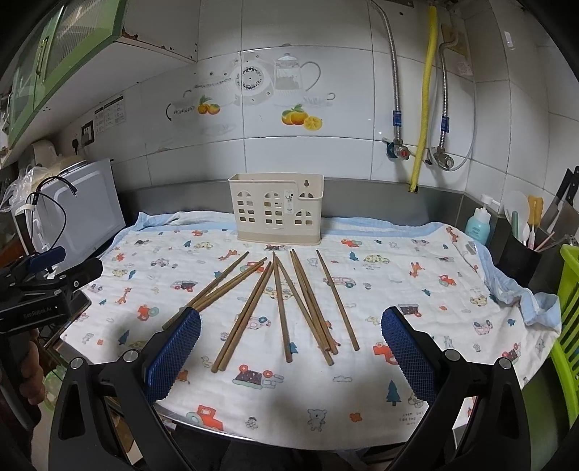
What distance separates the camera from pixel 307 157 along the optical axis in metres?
0.537

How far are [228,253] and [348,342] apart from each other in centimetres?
30.7

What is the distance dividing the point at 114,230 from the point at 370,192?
0.770 meters

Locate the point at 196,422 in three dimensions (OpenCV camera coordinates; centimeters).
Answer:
(-9.9, 19.0, 16.8)

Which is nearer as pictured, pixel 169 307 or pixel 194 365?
pixel 194 365

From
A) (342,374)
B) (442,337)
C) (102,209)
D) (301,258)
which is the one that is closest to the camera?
(342,374)

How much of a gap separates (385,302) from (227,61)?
653 mm

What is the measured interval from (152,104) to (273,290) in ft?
2.058

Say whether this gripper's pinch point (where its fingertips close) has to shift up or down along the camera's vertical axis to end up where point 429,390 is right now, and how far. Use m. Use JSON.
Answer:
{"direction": "down", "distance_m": 0.016}

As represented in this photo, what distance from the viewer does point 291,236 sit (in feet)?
1.575

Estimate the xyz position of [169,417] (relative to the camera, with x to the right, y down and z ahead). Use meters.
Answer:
(-0.135, 0.192, 0.167)

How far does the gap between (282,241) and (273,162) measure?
0.714ft

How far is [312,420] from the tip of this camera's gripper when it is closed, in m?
0.154

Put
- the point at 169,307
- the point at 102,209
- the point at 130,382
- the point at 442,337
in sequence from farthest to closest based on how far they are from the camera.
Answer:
1. the point at 102,209
2. the point at 169,307
3. the point at 442,337
4. the point at 130,382

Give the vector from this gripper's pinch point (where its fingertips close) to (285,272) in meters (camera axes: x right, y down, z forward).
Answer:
(-0.008, 0.010, 0.266)

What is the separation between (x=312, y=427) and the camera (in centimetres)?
17.2

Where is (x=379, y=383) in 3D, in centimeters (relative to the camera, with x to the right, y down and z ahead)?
(10.7, 16.1, 21.0)

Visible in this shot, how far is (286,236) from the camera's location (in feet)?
1.580

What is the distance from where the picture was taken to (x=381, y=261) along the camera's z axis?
0.421 m

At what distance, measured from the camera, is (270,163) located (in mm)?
553

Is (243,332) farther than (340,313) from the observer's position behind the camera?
No

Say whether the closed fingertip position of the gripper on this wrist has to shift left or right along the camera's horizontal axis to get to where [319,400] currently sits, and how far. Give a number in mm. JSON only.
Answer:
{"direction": "right", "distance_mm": 33}

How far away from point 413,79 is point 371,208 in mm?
383

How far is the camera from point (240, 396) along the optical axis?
20.4 cm

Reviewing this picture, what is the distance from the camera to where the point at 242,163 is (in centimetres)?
55.8

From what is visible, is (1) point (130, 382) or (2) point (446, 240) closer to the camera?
(1) point (130, 382)

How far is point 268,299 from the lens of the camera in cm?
34.7
